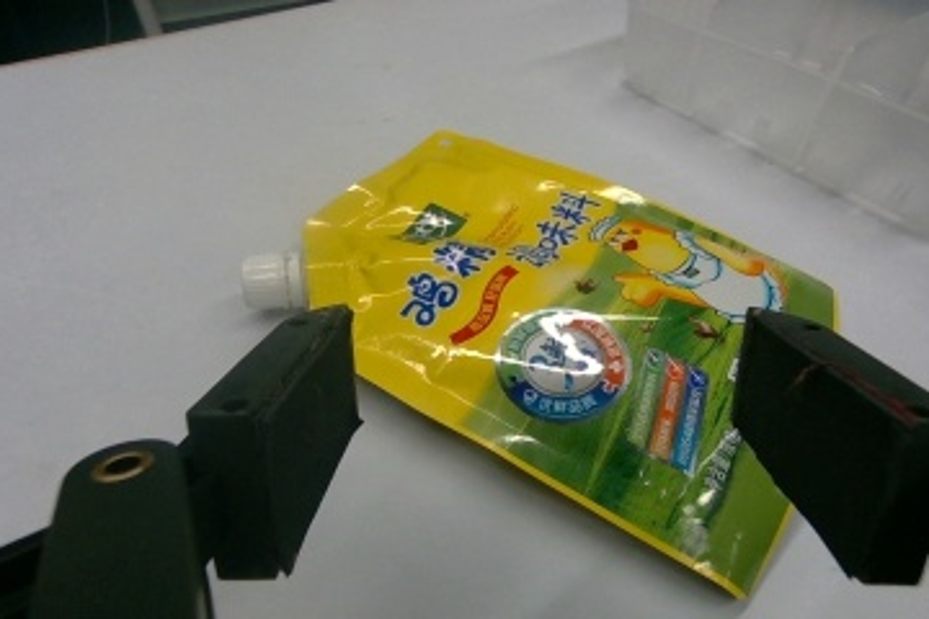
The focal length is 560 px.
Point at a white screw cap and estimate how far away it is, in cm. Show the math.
Position in the image: (269, 272)
Opposite edges: (243, 281), (300, 281)
Apparent size = 300 - 243 = 57 px
Real size: about 2.0 cm
Depth = focal length * real size / apparent size = 560 * 2.0 / 57 = 19.6 cm
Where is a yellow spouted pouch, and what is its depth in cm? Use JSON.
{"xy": [548, 300], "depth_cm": 19.5}
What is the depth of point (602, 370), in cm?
17.7
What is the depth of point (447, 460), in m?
0.178
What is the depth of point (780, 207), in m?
0.276
